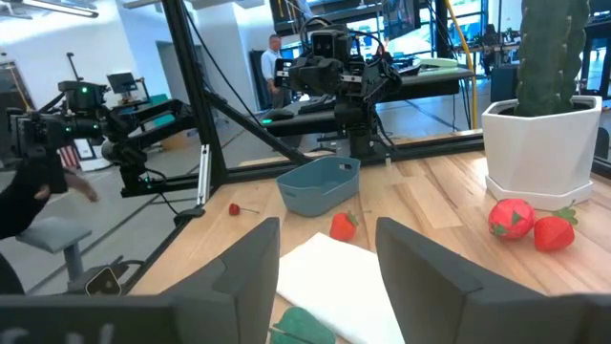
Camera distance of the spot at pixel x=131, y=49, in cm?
Around 435.4 cm.
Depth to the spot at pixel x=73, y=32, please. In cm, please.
Close to 414.9 cm.
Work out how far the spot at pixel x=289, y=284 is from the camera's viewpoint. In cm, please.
I'd say 37.0 cm.
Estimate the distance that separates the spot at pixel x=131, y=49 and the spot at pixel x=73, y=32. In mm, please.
Roughly 721 mm in a straight line.
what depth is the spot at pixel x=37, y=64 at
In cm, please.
I'd estimate 411.9 cm.
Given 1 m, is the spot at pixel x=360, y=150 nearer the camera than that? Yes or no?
yes
